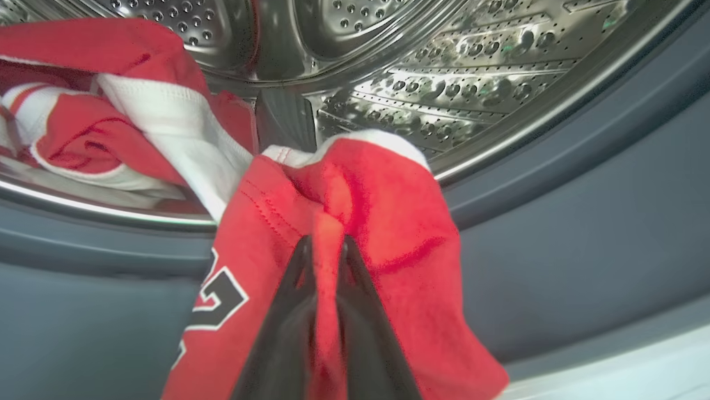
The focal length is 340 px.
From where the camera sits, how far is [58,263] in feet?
0.419

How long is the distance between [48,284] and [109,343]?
0.034 m

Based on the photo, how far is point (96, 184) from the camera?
139 mm

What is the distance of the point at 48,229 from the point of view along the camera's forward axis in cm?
12.7

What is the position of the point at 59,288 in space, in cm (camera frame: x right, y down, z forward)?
(-11.8, 3.6, 12.5)

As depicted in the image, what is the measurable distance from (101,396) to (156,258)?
0.054 metres

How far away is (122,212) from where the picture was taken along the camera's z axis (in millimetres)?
138

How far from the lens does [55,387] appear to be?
112mm

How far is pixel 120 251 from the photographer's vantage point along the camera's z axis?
13.6 centimetres

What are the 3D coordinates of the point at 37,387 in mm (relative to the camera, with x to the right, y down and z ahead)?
(-112, 67, 109)

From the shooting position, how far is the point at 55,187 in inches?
5.09

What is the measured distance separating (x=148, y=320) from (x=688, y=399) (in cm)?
21.9

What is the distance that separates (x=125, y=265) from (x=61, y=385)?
0.047 meters

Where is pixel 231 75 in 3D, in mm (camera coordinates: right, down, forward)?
(-136, -137, 360)

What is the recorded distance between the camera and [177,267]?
145 millimetres

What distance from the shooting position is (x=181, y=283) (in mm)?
145
